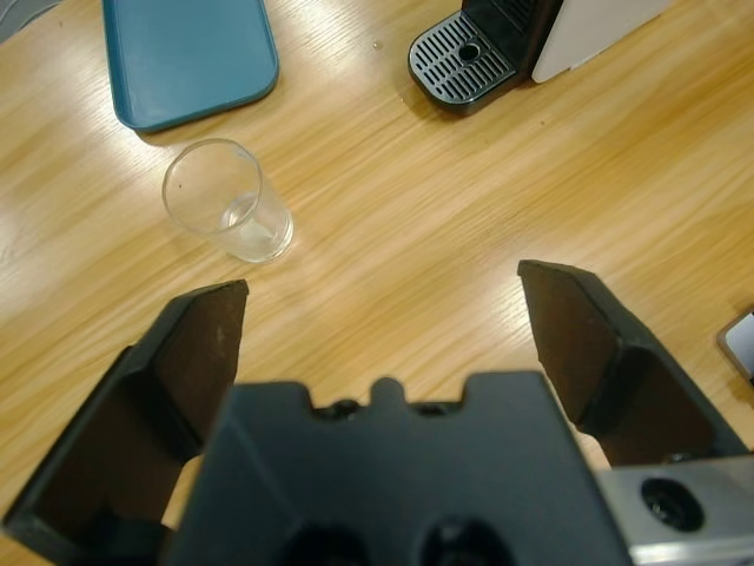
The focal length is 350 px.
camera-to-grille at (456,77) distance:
31 cm
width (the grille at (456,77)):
7 cm
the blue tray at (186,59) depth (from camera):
36 cm
